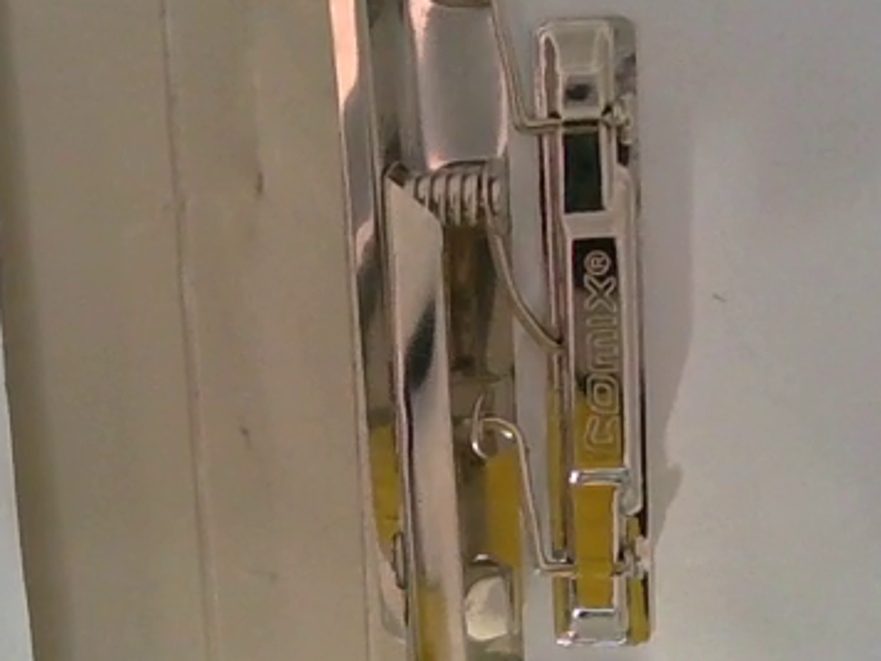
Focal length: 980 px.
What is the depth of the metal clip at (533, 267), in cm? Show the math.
Physical size ≈ 3.0 cm
Opposite edges: (355, 281), (636, 260)
Size in the image = √((636 − 355)² + (281 − 260)²) = 282 px
Depth = focal length × physical size ÷ size in the image = 980 × 3.0 ÷ 282 = 10.4 cm
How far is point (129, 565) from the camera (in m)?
0.113
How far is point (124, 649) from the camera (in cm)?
11.4
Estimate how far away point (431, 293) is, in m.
0.100
